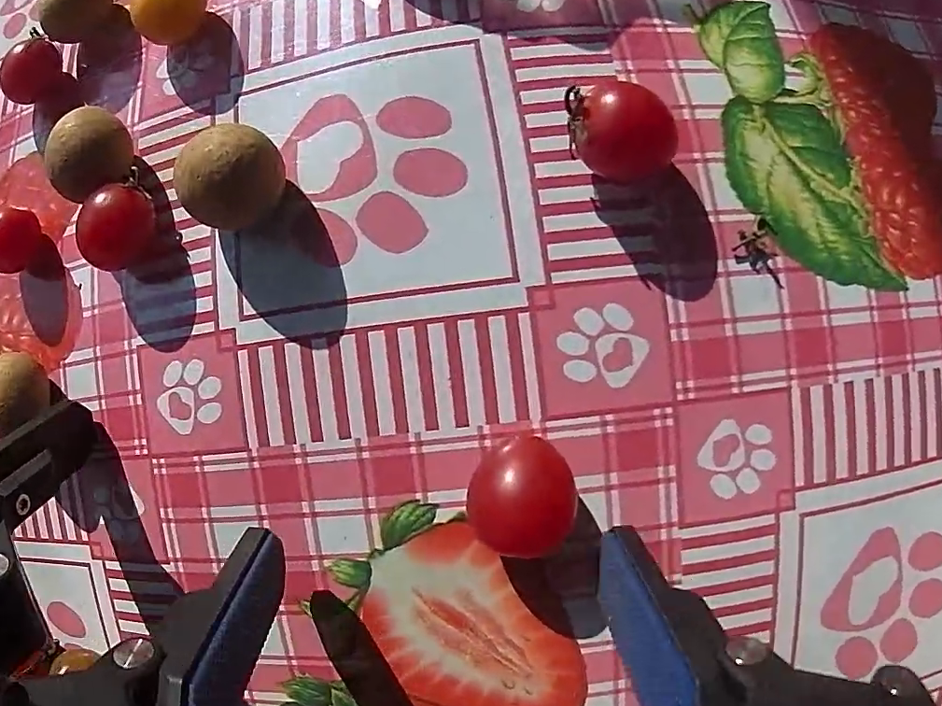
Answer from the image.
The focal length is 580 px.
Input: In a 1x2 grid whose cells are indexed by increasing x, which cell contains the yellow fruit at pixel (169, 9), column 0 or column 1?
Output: Column 0
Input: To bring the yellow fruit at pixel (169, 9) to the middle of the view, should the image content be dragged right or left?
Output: Right
